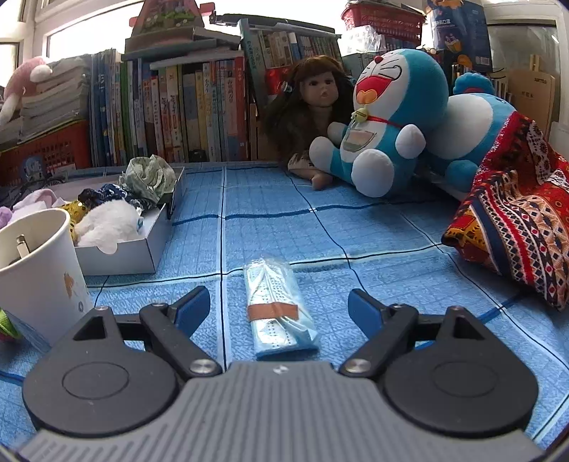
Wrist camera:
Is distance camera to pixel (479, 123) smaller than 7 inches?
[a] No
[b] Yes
[a]
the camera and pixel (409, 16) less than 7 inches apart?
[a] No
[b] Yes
[a]
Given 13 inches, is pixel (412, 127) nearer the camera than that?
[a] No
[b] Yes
[b]
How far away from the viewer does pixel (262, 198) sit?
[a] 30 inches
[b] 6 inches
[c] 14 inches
[c]
